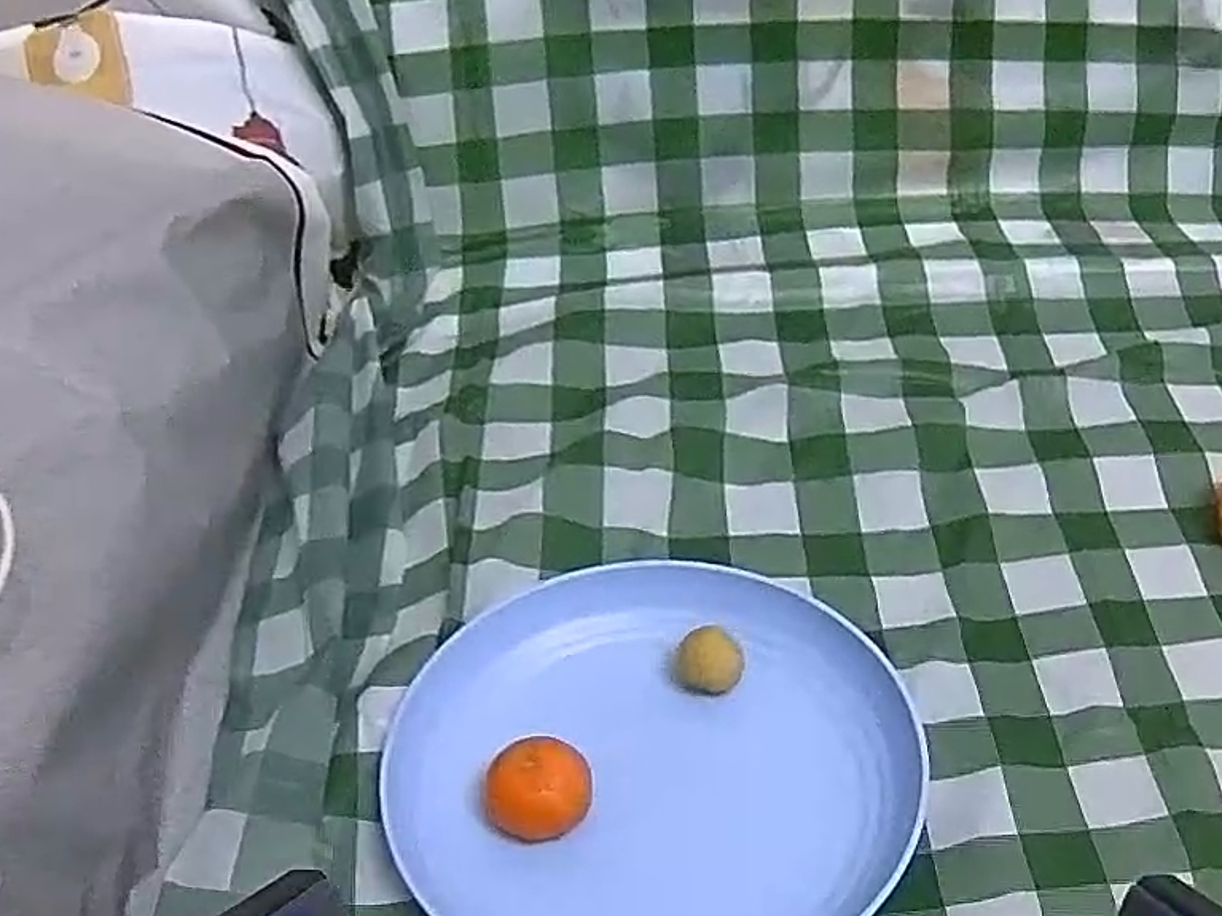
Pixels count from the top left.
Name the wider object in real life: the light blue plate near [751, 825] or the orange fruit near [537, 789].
The light blue plate

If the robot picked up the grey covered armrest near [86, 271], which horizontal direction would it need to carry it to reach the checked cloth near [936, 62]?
Right

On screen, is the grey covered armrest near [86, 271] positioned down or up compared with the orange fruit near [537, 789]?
Up

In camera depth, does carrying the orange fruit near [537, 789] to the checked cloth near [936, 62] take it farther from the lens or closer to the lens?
Farther

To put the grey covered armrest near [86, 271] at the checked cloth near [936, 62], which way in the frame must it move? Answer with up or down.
Up

